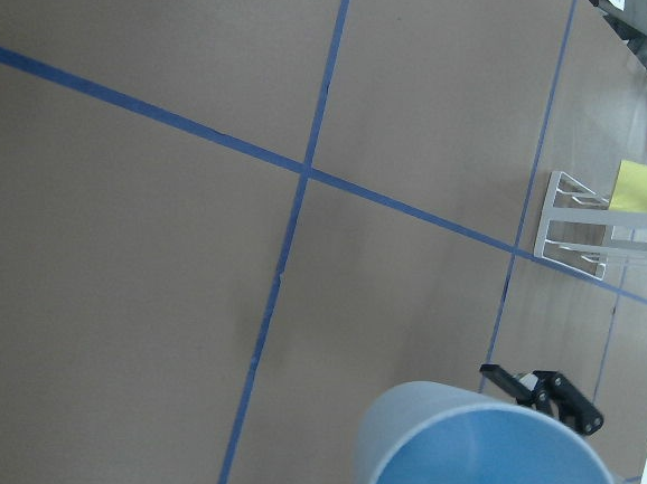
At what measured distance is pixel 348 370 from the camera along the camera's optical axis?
0.565 m

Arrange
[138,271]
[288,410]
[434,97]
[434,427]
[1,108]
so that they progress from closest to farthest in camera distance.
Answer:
[434,427], [1,108], [138,271], [288,410], [434,97]

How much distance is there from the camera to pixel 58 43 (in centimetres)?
35.2

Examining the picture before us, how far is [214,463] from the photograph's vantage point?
470mm

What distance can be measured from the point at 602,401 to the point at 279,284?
842 millimetres

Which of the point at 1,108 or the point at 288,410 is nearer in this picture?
the point at 1,108

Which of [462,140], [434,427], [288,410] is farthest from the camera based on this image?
[462,140]

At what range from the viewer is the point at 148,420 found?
425 mm

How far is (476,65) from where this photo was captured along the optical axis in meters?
0.637

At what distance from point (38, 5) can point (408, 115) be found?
0.364m

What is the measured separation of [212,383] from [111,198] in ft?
0.603

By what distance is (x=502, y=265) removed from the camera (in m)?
0.729

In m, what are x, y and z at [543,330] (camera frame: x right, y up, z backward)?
(0.350, -0.141, -0.829)

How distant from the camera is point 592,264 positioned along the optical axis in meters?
0.909

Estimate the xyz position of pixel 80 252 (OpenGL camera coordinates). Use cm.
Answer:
(-17.6, -0.7, -37.6)

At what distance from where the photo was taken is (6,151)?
340 millimetres

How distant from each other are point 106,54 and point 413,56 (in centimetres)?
32.6

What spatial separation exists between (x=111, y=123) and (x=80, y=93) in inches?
1.11

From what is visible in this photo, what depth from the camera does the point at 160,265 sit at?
1.364ft

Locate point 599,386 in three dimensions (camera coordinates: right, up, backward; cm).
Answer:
(53.2, -27.9, -100.0)

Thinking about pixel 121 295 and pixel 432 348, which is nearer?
pixel 121 295

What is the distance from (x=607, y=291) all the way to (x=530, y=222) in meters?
0.326

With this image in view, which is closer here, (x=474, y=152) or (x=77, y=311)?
(x=77, y=311)
